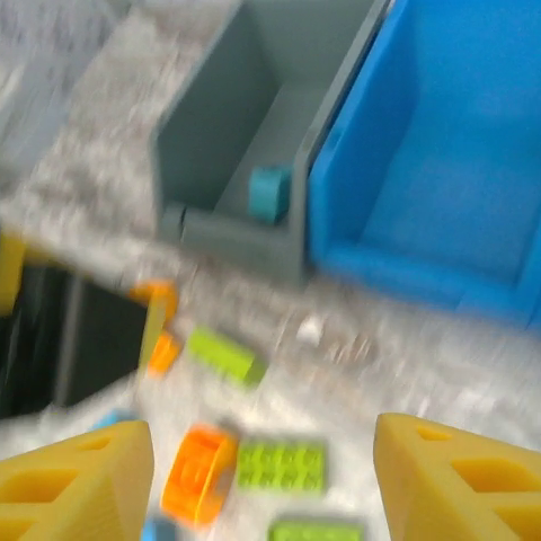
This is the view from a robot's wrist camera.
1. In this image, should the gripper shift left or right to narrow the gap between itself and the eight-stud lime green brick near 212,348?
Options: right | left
left
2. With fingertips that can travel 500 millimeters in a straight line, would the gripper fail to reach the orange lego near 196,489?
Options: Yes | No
No
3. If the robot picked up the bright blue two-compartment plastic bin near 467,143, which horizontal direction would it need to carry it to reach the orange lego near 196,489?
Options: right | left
left
